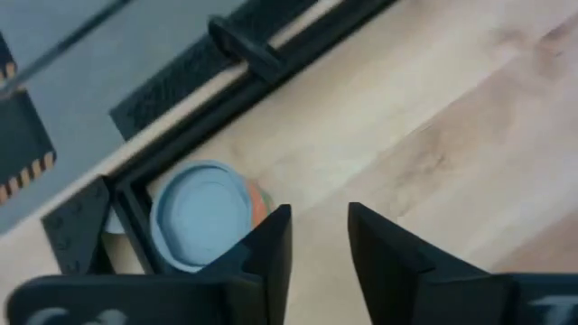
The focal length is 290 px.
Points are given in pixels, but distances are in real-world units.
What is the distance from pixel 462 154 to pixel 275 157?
0.14 metres

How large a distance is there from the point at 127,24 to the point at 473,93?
1365 mm

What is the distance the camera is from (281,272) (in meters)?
0.07

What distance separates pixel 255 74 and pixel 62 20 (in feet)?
5.15

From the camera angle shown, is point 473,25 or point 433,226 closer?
point 433,226

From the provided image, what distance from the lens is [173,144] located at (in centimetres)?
24.5

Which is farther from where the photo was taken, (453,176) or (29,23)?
(29,23)

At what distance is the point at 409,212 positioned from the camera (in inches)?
8.21

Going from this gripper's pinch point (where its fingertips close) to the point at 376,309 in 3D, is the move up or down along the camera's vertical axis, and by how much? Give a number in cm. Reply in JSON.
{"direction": "down", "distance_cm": 2.1}

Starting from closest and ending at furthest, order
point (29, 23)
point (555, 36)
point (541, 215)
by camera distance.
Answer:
1. point (541, 215)
2. point (555, 36)
3. point (29, 23)

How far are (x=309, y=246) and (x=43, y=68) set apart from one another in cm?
152.0

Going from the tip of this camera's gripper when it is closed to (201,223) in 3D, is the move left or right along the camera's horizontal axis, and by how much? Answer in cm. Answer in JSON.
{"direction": "left", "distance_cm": 7.3}

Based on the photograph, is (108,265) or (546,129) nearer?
(546,129)

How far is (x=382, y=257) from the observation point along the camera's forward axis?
0.07m

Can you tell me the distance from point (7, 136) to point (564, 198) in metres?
1.60

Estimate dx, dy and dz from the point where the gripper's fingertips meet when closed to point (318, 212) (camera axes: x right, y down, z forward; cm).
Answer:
(1.0, 1.6, 11.1)

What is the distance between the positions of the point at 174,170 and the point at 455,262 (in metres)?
0.23

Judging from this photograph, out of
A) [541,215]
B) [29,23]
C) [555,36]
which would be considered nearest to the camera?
[541,215]

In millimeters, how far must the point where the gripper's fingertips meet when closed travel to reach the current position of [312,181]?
117

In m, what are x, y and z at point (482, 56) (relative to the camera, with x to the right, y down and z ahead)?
(0.147, -0.084, 0.223)

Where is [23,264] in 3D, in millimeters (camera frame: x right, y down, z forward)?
(-238, 87, 257)

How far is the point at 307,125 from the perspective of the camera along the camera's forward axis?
0.778 feet

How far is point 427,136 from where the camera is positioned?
21.8cm

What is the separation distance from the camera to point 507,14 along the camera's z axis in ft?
0.74

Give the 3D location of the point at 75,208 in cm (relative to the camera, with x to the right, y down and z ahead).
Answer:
(-18.2, 3.7, 24.4)

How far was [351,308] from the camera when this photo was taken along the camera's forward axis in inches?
7.93

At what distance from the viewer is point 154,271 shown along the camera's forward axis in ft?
0.71
